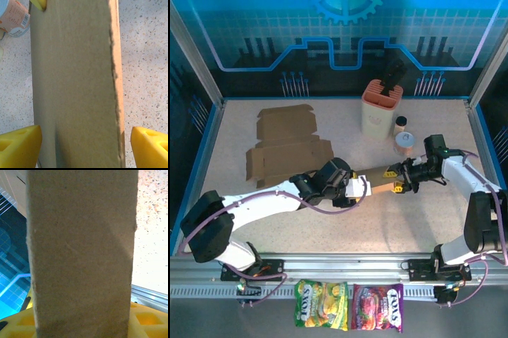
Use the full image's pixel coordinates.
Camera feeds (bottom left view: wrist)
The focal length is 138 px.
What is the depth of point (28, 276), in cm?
77.2
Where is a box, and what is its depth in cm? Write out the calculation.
Pixel: (81, 250)
Opposite edges: (28, 254), (133, 254)
Apparent size = 133 - 28 = 105 px
True size ≈ 4.2 cm
Depth = focal length × true size / apparent size = 138 × 4.2 / 105 = 5.5 cm
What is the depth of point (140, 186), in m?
0.141
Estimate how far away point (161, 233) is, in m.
0.171
